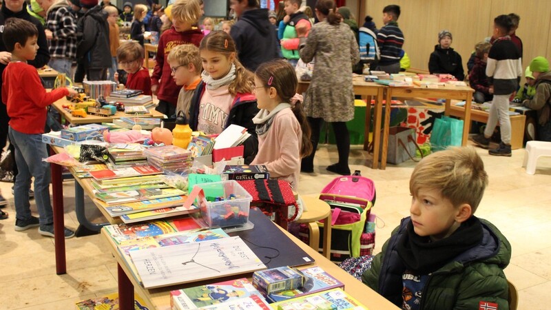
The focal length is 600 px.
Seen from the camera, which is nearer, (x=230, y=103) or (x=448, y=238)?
(x=448, y=238)

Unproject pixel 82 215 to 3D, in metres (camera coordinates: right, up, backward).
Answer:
(-1.35, -0.43, -4.17)

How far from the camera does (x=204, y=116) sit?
385cm

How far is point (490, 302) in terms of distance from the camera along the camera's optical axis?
6.10 feet

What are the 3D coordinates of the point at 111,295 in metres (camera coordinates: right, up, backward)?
(-0.82, -0.71, -2.98)

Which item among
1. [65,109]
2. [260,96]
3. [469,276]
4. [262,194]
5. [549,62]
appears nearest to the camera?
[469,276]

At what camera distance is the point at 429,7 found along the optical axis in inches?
491

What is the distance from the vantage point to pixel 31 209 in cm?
470

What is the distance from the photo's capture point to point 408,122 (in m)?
6.98

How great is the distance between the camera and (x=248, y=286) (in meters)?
1.75

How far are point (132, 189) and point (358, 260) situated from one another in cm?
109

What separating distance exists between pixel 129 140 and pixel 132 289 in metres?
1.29

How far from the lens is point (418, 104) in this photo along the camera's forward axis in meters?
7.94

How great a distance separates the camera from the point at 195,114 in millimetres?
3936

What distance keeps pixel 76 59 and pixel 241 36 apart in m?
3.30

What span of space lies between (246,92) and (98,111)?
1300 millimetres

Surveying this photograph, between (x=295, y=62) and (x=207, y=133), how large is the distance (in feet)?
14.7

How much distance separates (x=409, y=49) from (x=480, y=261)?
1190 centimetres

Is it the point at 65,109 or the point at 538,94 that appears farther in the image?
the point at 538,94

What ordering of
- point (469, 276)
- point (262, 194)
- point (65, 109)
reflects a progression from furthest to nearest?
point (65, 109)
point (262, 194)
point (469, 276)

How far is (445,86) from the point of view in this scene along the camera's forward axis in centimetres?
633

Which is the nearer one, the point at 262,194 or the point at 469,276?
the point at 469,276

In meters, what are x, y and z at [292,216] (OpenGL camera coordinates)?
(0.08, -0.28, -2.72)
